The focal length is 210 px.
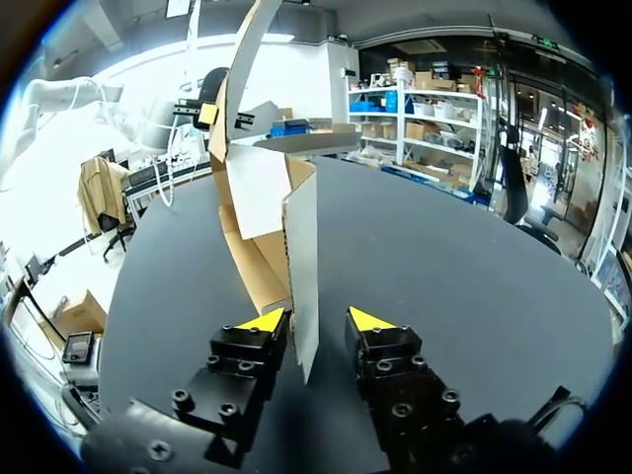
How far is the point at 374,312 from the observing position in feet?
0.581

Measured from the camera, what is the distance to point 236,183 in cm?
10.9

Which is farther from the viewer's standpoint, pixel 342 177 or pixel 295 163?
pixel 342 177

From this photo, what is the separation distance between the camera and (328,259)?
249mm

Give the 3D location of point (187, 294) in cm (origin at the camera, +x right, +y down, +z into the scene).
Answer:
(-15.0, 6.6, 19.8)

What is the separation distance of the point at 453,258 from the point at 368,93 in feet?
11.714

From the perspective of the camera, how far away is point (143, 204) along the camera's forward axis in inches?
82.39

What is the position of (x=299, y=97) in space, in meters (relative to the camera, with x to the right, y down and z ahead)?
(-0.323, -2.436, 3.018)

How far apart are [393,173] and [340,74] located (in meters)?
2.306

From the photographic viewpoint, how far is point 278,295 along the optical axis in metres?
0.201

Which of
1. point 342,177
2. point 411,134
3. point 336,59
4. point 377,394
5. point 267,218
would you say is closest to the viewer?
point 377,394

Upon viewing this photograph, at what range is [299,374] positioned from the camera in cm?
12.9

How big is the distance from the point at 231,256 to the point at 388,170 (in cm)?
253.6

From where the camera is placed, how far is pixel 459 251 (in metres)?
0.246

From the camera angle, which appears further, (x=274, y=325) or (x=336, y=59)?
(x=336, y=59)

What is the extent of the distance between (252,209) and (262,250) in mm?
155

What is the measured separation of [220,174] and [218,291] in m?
0.209

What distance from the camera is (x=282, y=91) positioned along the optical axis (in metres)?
2.836

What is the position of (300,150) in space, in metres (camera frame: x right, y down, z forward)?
(-0.180, -0.889, 1.999)

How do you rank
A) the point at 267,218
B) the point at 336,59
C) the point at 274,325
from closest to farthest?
the point at 274,325 → the point at 267,218 → the point at 336,59

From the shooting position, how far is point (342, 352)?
145mm

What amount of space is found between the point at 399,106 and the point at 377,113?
456 mm

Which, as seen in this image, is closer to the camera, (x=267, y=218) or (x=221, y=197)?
(x=267, y=218)
